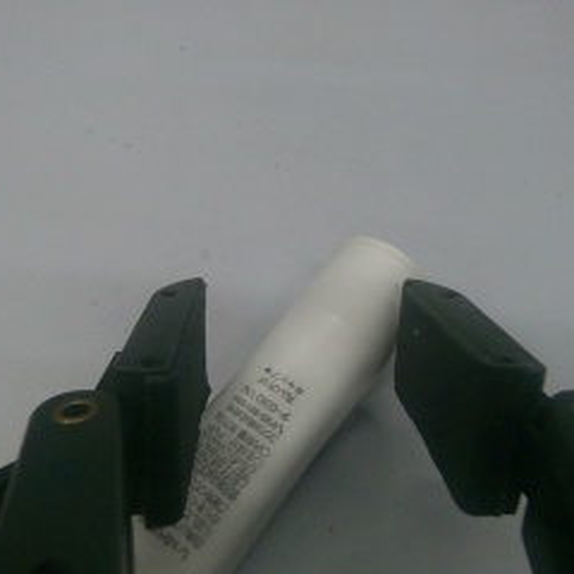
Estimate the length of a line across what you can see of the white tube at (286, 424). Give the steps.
Real span ≈ 2.1 cm
Opposite edges: (231, 383), (319, 449)
Apparent span = √((319 - 231)² + (449 - 383)²) = 110 px
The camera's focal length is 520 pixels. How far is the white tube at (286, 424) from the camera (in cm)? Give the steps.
Depth = focal length × real span / apparent span = 520 × 2.1 / 110 = 9.9 cm
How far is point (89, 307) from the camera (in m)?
0.134
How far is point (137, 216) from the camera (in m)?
0.152
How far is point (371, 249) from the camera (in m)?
0.112
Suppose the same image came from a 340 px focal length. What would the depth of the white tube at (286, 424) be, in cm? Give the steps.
Depth = focal length × real span / apparent span = 340 × 2.1 / 110 = 6.5 cm
